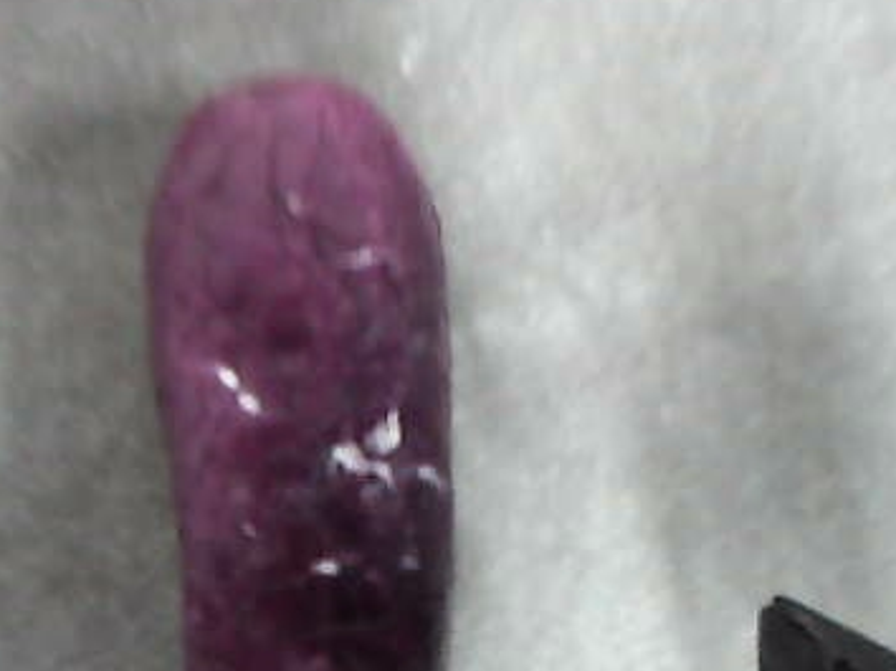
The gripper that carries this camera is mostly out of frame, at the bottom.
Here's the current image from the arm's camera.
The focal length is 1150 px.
The separation between the fingertips and the eggplant at (x=310, y=563) measures 1.2 cm.
